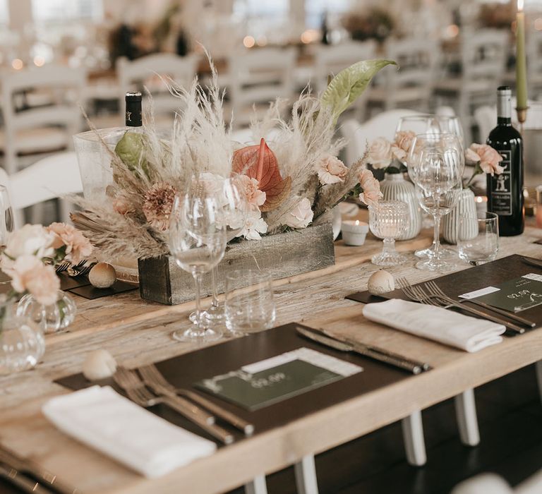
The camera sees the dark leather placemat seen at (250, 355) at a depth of 6 ft.
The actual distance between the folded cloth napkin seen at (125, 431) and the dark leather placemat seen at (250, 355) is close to 1 ft.
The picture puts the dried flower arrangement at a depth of 6 ft.
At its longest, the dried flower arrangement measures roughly 2 ft.
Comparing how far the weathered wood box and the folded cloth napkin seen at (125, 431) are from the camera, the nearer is the folded cloth napkin.
